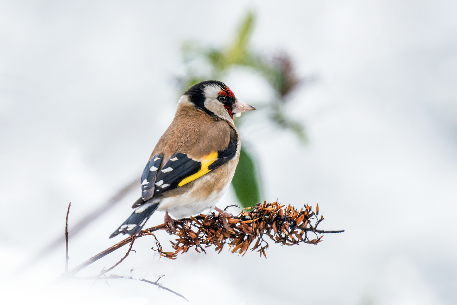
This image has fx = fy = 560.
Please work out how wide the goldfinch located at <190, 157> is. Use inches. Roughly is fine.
Approximately 2 inches.

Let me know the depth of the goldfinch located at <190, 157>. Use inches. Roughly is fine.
Approximately 12 inches.

